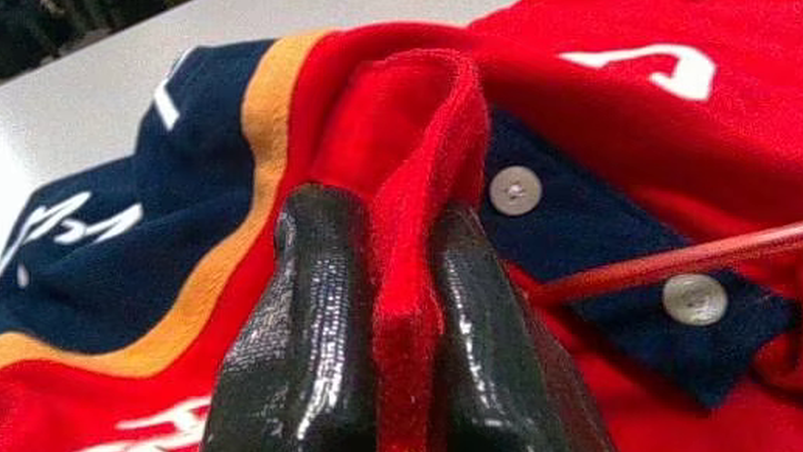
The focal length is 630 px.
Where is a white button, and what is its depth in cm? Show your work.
Pixel: (693, 299)
Opposite edges: (695, 274), (695, 325)
Apparent size = 325 − 274 = 51 px
True size ≈ 1.1 cm
Depth = focal length × true size / apparent size = 630 × 1.1 / 51 = 13.6 cm
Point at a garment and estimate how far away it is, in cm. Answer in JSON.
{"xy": [653, 86], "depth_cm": 14.7}
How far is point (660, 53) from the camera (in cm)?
19.5
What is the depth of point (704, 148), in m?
0.142
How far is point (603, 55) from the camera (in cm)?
21.2
